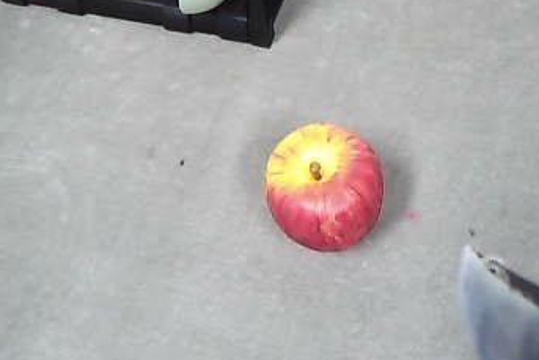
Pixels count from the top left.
[request] depth from camera for the apple at <324, 187>
[reply] 40 centimeters
[request] Give me the width of the apple at <324, 187>, please.
[reply] 7 centimeters
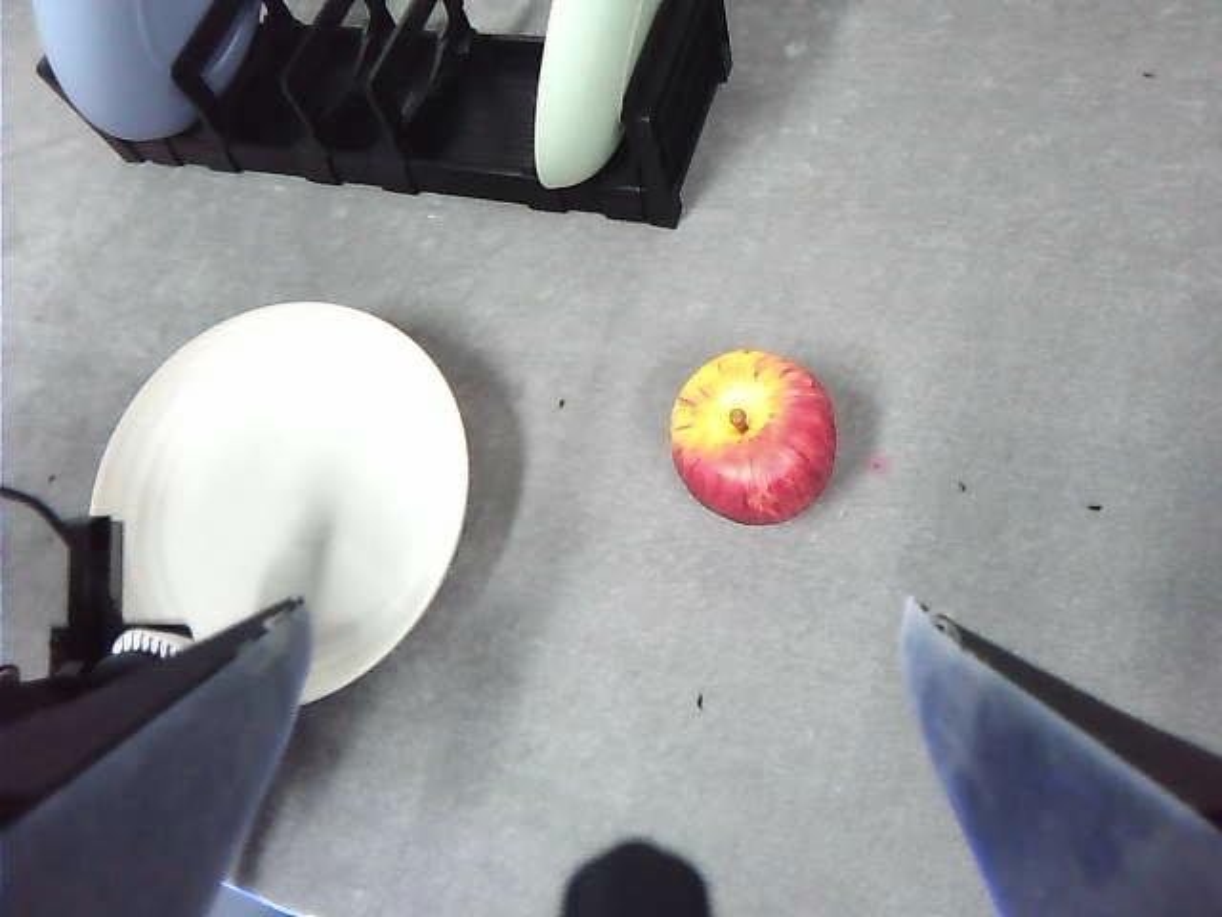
[request] depth from camera for the apple at <755, 436>
[reply] 35 centimeters
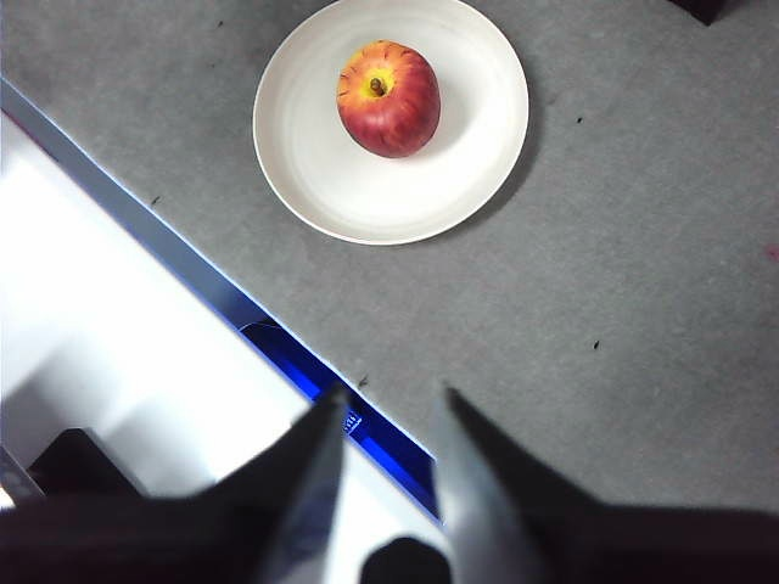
[request] depth from camera for the apple at <390, 99>
[reply] 36 centimeters
